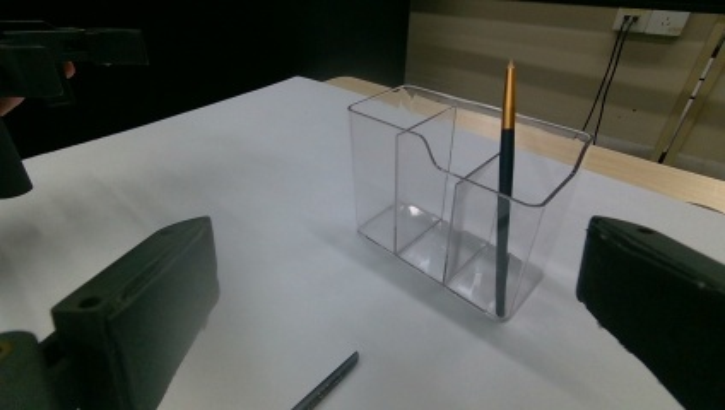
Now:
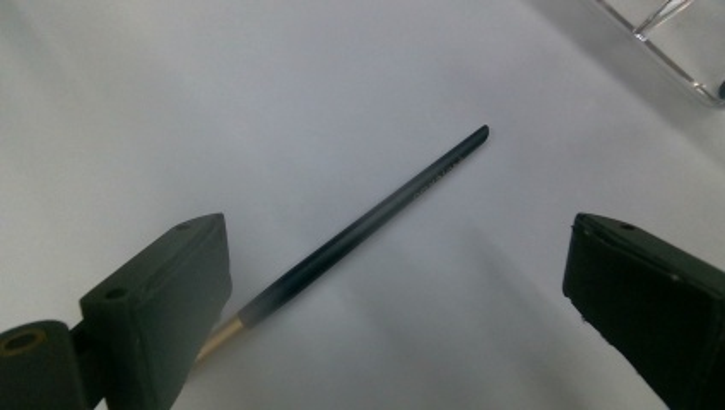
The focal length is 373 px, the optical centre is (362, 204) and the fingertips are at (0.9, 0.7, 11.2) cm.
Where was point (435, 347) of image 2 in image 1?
out of view
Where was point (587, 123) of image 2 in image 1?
[425, 342]
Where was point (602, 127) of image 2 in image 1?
[435, 343]
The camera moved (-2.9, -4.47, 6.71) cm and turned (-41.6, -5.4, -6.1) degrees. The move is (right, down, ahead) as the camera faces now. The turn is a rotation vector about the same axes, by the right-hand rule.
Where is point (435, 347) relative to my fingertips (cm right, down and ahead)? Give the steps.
Same point in image 1: out of view, so can't triangulate
Estimated depth ~ 12.6 cm
Right of the camera = (x - centre x) * depth / focal length = (435 - 362) * 12.6 / 373 = 2.5 cm
Down from the camera = (y - centre y) * depth / focal length = (347 - 204) * 12.6 / 373 = 4.8 cm
Offset = (right, down, depth) - fingertips = (2.5, 4.8, 12.6) - (0.9, 0.7, 11.2) = (1.6, 4.1, 1.4) cm
Is that point where the fingertips would close? no
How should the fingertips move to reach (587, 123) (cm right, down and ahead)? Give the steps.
Same point in image 1: (425, 342)
Lens distortion: small
Without the rotation = (425, 342) rotated by (41.6, 5.4, 6.1) degrees = (463, 67)
Disparity in x = 463 - 587 = -124 px
Pixels from centre = 463 - 362 = 101 px
Depth = (focal length * move right - pixels from centre * move ahead) / disparity = (373 * (-2.9) - 101 * 6.71) / (-124) = (-1081.7 - 677.71) / (-124) = -1759.41 / (-124) = 14.2 cm
Right of the camera = (x - centre x) * depth / focal length = (587 - 362) * 14.2 / 373 = 8.6 cm
Down from the camera = (y - centre y) * depth / focal length = (123 - 204) * 14.2 / 373 = -3.1 cm
Offset = (right, down, depth) - fingertips = (8.6, -3.1, 14.2) - (0.9, 0.7, 11.2) = (7.7, -3.8, 3.0) cm
Is that point where the fingertips would close? no
